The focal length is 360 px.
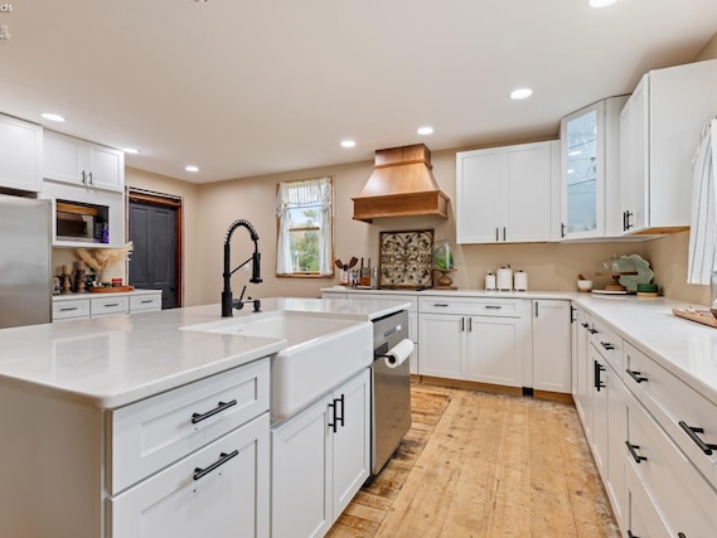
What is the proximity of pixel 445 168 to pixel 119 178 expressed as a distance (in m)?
3.56

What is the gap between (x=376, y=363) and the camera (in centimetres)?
188

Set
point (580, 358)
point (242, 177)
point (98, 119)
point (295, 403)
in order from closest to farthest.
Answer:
point (295, 403) → point (580, 358) → point (98, 119) → point (242, 177)

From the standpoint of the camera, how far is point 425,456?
88.1 inches

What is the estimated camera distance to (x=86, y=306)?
3495mm

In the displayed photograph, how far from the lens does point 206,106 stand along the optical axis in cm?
295

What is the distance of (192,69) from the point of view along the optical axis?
94.6 inches

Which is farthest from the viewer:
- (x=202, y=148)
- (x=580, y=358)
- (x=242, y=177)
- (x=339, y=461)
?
(x=242, y=177)

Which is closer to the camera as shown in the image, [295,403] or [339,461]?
[295,403]

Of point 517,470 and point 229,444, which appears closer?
point 229,444

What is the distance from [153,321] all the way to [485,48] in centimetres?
233

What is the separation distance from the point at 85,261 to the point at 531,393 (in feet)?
15.6

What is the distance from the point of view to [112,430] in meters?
0.71

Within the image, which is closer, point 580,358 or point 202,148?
point 580,358

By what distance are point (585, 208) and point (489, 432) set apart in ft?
6.42

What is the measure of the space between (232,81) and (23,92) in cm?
158

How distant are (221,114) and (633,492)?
3.51 meters

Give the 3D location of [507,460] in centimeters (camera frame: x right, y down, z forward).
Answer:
(90, 116, 218)

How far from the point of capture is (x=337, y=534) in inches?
62.0

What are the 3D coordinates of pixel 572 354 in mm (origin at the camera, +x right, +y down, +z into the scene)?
(1756, 701, 2938)

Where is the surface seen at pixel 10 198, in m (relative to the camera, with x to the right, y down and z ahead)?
(-2.74, -0.56, 2.93)

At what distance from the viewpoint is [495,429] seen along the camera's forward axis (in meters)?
2.61

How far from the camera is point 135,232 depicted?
475 centimetres
